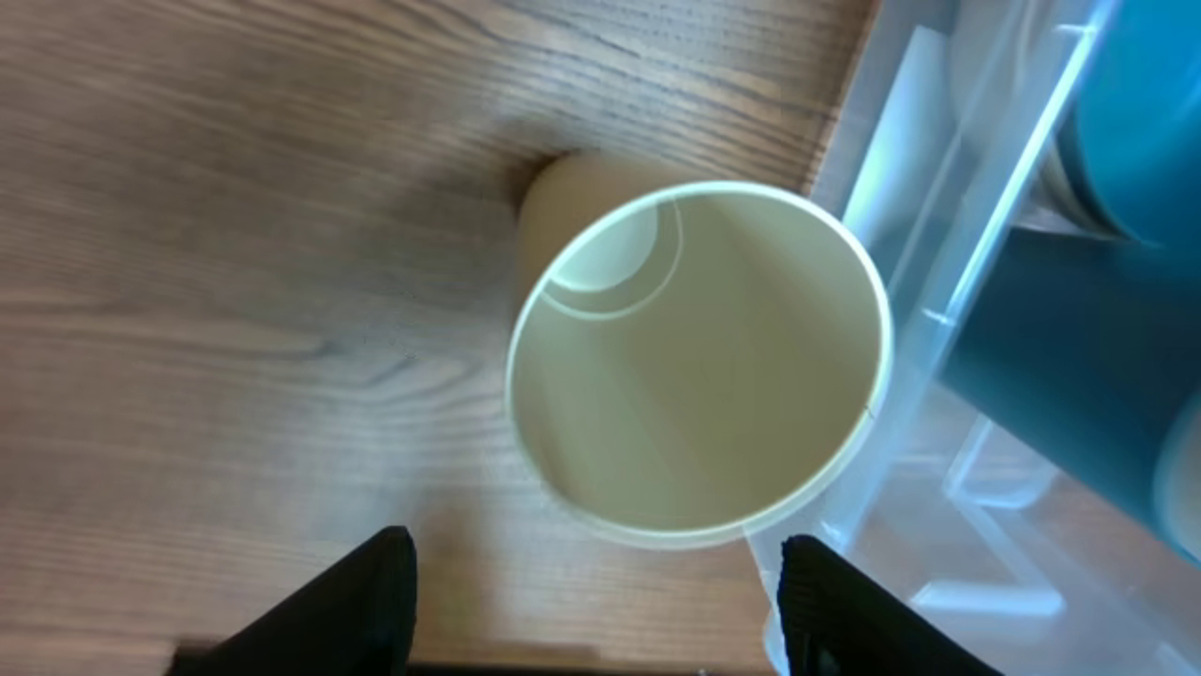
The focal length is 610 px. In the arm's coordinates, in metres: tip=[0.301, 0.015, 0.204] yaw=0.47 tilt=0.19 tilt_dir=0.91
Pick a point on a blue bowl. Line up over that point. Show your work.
Blue bowl: at (1132, 130)
Spot straight below the gripper: (525, 249)
Offset right in the picture ~ 0.277 m
Offset up in the picture ~ 0.057 m
Picture right, in the arm's axes = (cos(yaw), sin(yaw)) = (cos(0.47), sin(0.47)) = (0.892, 0.453)
Picture up, in the arm's axes = (-sin(yaw), cos(yaw)) = (-0.453, 0.892)
Move = offset right * picture right + offset up * picture up = 0.277 * (0.892, 0.453) + 0.057 * (-0.453, 0.892) = (0.221, 0.176) m
New position = tip + move = (0.301, 0.015) + (0.221, 0.176) = (0.522, 0.191) m
Distance to move = sqrt(0.221**2 + 0.176**2) = 0.283 m
Lined up to begin with (within 0.02 m)? 0.283 >= 0.02, so no
